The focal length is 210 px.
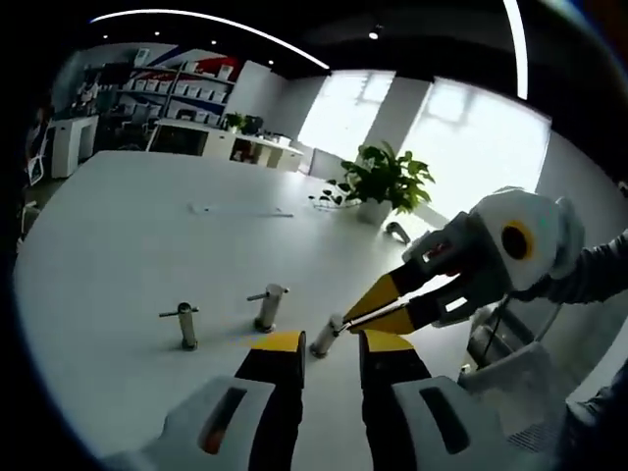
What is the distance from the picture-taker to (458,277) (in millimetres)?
143

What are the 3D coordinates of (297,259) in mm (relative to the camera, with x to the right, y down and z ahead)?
(-60, 38, 412)

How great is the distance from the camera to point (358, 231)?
73.0cm

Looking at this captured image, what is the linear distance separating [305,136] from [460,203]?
3.277 meters

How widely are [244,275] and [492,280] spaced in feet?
1.040

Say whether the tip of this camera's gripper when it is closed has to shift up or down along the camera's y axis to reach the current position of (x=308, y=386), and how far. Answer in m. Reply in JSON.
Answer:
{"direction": "down", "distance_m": 0.102}

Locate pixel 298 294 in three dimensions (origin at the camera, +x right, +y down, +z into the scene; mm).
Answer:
(-46, 87, 321)

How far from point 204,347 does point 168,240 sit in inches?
8.25

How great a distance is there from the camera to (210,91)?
3.191 metres

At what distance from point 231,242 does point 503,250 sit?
1.296 ft

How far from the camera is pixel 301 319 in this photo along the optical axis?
277 millimetres

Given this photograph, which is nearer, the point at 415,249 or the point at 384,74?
the point at 415,249

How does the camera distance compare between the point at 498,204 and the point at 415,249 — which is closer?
the point at 498,204

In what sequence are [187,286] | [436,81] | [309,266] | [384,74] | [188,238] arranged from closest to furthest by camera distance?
[187,286]
[188,238]
[309,266]
[436,81]
[384,74]

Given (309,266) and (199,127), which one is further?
(199,127)

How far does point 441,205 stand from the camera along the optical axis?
7.506 feet

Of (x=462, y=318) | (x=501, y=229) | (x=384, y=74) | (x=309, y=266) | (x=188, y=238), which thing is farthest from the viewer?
(x=384, y=74)

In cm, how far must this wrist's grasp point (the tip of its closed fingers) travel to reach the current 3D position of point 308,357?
14.0

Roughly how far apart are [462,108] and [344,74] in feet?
8.456

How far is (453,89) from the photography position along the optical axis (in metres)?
1.947

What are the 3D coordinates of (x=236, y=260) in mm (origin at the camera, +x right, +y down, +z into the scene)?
(-153, 34, 327)

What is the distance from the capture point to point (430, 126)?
89.51 inches

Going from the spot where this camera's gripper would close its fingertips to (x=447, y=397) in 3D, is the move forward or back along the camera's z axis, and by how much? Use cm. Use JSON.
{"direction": "back", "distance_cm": 7.1}

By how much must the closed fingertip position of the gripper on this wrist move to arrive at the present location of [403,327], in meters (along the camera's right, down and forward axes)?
(0.052, 0.005, 0.020)

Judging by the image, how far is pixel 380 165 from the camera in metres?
0.834

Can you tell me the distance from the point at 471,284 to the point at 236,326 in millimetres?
249

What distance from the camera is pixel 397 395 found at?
0.051m
